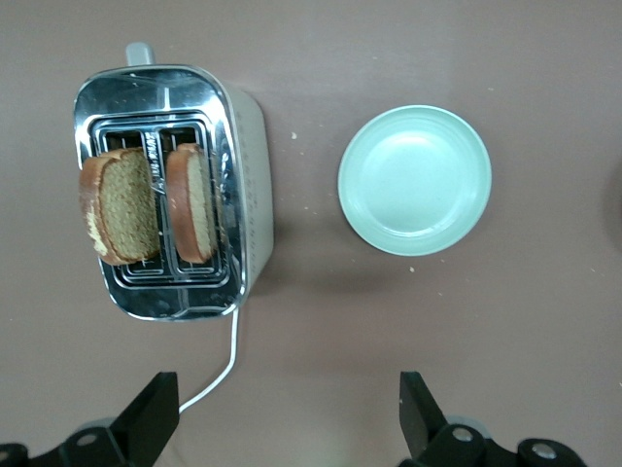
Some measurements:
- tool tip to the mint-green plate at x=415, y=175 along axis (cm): 35.7
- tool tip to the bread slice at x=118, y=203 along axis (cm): 17.7
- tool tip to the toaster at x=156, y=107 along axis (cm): 18.4
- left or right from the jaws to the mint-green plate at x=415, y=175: right
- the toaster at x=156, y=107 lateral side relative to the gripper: left
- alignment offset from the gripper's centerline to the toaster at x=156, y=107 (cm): left 13.0, then up 16.3
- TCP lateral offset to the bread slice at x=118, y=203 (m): left 0.165
